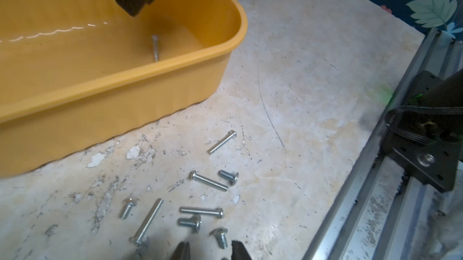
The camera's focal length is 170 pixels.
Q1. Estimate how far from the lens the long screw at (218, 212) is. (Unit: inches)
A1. 5.5 inches.

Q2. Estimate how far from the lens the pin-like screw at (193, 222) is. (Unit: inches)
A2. 5.3 inches.

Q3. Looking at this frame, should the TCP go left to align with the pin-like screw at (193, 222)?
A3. Yes.

